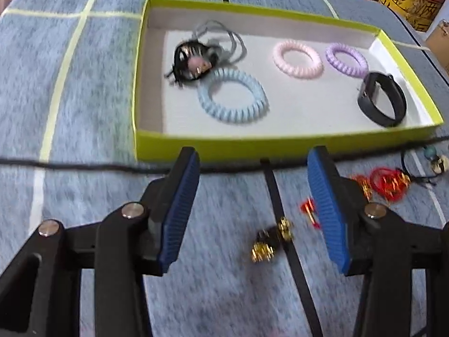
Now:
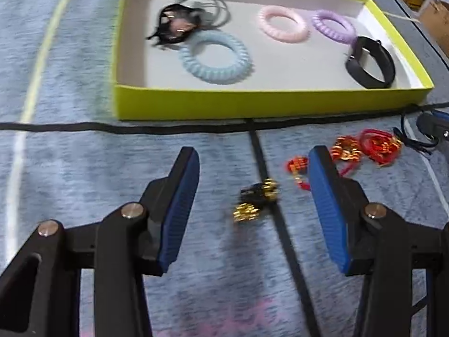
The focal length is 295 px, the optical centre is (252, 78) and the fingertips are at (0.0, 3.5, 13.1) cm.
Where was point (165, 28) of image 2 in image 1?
[182, 65]
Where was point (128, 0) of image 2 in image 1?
[144, 34]
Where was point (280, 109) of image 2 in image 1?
[295, 149]
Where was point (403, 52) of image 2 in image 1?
[414, 86]
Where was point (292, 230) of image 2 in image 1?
[305, 268]
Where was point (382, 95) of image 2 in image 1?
[393, 135]
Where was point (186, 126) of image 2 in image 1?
[205, 167]
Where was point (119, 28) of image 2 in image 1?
[136, 66]
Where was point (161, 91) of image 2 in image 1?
[181, 136]
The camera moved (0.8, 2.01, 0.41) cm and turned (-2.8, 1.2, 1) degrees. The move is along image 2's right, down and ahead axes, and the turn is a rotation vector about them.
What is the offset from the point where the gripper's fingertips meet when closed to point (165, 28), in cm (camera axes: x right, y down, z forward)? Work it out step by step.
Match in image 1: (182, 65)
Lens distortion: too large to triangulate
Depth by eye ≈ 22.7 cm
Right of the camera ≈ -7.0 cm
Down from the camera ≈ -4.0 cm
Offset = (right, down, depth) - fingertips = (-7.0, -4.0, 22.7) - (0.0, 3.5, 13.1) = (-7.0, -7.5, 9.6) cm
Between the fingers? no
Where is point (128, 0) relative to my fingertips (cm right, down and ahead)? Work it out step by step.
Match in image 1: (144, 34)
Lens distortion: too large to triangulate
Depth by eye ≈ 23.0 cm
Right of the camera ≈ -10.6 cm
Down from the camera ≈ -6.7 cm
Offset = (right, down, depth) - fingertips = (-10.6, -6.7, 23.0) - (0.0, 3.5, 13.1) = (-10.6, -10.2, 9.9) cm
Between the fingers? no
